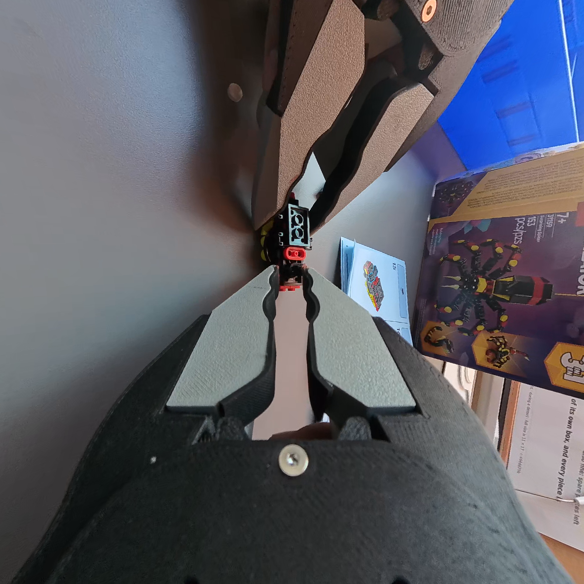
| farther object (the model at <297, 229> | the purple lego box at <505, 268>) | The purple lego box |
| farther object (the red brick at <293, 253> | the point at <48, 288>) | The red brick at <293, 253> |
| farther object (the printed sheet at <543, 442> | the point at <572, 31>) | The point at <572, 31> |
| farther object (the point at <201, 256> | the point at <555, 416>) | The point at <555, 416> |
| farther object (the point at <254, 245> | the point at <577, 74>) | The point at <577, 74> |
